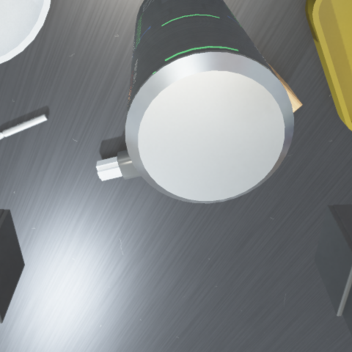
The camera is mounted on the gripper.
| the plug at x=117, y=167 depth from viewpoint | 0.276 m |
| the can at x=203, y=103 depth | 0.122 m |
| the point at x=348, y=176 depth from viewpoint | 0.305 m |
